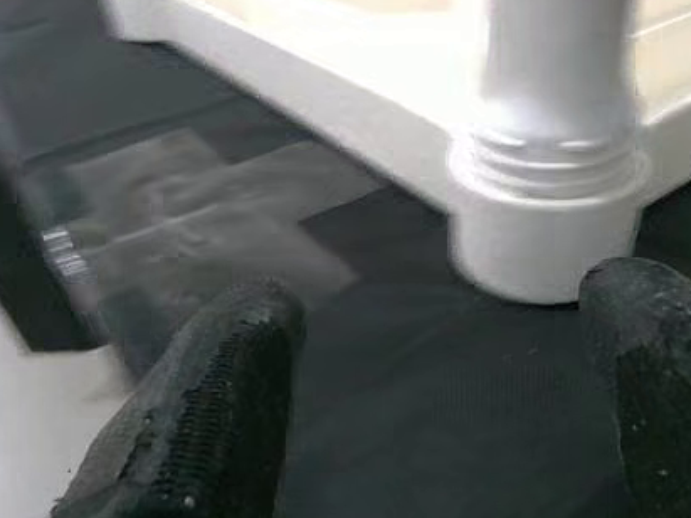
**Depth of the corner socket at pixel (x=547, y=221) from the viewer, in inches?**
6.6 in.

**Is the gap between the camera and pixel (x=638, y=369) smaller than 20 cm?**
Yes.

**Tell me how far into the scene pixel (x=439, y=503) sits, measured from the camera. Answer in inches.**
5.7 in.

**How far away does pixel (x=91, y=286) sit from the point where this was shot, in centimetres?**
21.5 cm.

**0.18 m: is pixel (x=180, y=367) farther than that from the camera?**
No.

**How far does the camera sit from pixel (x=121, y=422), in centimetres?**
7.1 cm.

